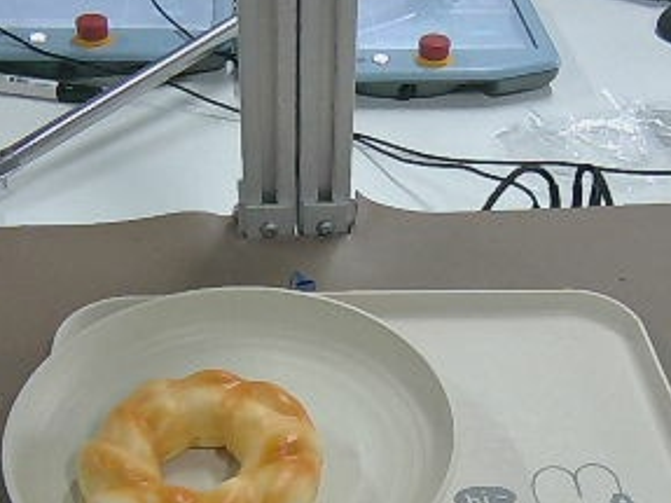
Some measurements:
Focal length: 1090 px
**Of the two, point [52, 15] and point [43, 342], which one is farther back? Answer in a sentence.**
I'd go with point [52, 15].

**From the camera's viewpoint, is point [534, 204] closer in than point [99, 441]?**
No

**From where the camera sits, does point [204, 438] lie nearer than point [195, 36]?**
Yes

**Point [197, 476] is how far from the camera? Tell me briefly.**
Close to 0.478 m.

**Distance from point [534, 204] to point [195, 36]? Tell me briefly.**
roughly 0.418 m

